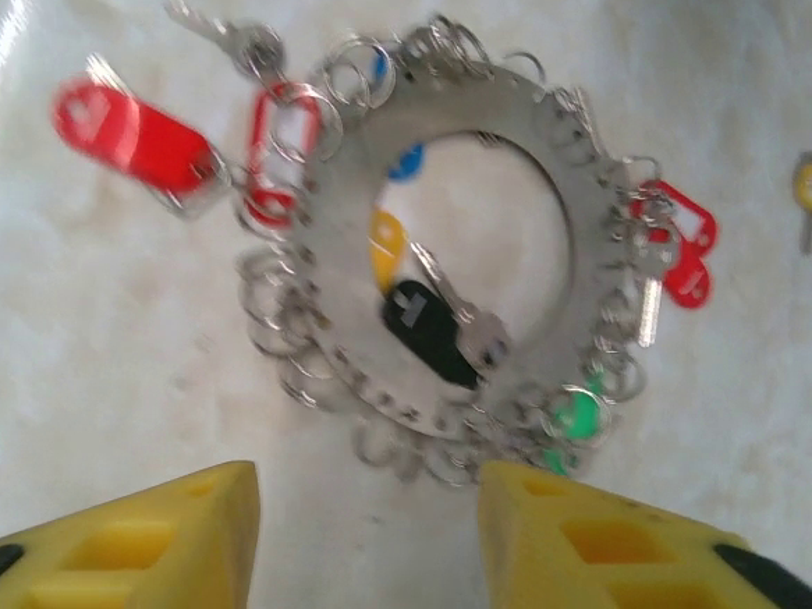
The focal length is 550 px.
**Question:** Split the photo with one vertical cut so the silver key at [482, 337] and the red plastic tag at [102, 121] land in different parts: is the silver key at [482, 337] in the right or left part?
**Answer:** Right

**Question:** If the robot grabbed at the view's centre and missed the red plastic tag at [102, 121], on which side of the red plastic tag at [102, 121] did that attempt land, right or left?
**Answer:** Right

